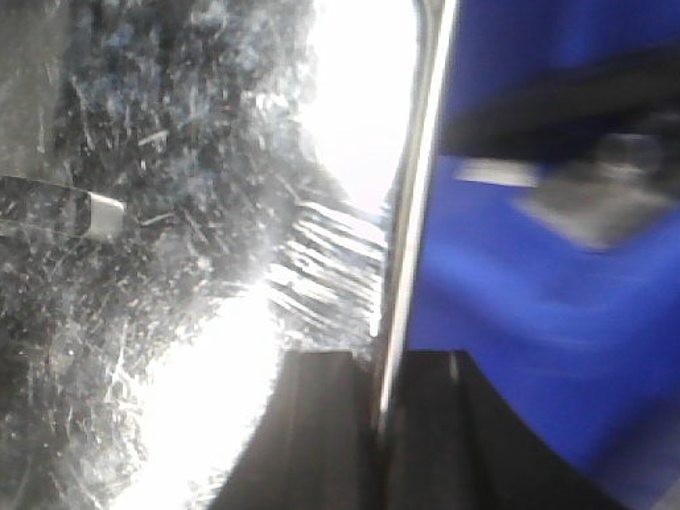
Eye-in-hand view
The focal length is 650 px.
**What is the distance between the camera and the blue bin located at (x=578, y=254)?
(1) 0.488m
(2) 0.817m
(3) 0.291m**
1

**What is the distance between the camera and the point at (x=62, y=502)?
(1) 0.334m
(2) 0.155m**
2

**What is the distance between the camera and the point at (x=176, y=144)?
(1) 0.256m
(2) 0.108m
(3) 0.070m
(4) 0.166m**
4

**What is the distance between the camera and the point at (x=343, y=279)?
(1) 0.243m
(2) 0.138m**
2

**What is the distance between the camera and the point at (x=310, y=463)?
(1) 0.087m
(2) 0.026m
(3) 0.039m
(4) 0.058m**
1

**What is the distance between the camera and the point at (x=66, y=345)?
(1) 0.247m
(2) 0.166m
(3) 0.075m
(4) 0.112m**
2

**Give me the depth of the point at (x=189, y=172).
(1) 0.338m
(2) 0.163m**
2

